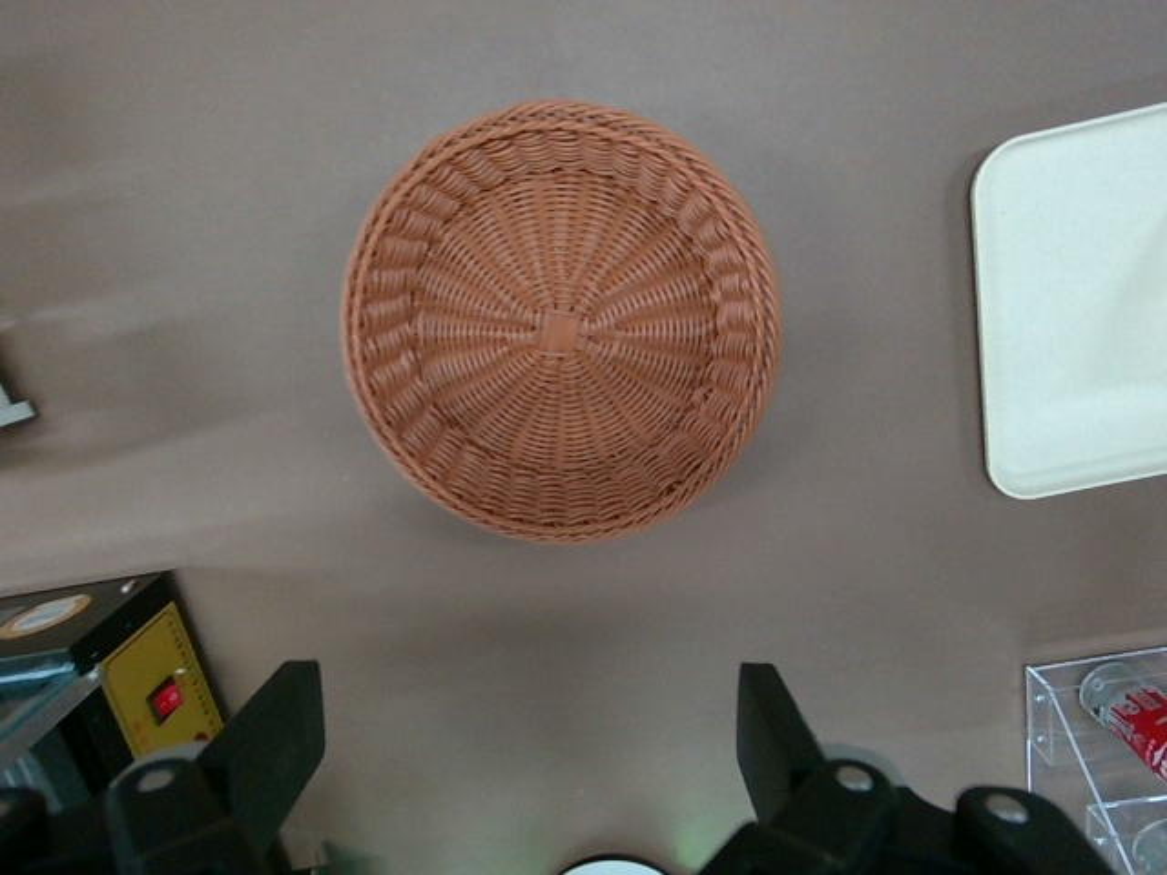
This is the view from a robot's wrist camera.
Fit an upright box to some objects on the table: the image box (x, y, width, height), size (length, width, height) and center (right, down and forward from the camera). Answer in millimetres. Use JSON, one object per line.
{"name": "round wicker basket", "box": [343, 102, 437, 439], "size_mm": [283, 281, 60], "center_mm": [-16, -72, 498]}

